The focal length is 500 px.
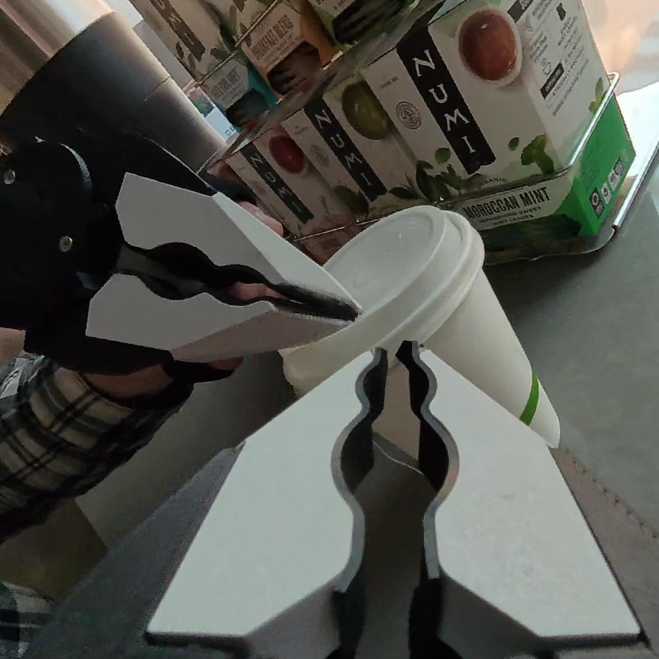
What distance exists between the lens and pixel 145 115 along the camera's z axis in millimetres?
707

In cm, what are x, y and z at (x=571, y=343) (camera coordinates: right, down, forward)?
(13.0, 0.8, 25.3)

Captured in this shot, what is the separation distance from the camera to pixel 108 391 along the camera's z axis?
11.17 inches

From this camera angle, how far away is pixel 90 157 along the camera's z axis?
21.4 centimetres

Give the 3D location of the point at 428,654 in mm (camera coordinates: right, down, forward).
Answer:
(42, 136, 189)

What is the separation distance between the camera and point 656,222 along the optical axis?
27.2cm

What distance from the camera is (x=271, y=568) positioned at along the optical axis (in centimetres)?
6.9

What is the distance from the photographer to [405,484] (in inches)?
10.48

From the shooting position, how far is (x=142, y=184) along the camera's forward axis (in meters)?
0.20

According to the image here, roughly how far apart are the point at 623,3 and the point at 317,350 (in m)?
0.55

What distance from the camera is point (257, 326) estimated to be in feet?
0.57

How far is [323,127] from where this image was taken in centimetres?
35.1

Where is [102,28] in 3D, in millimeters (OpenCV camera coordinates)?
(-254, -342, 688)
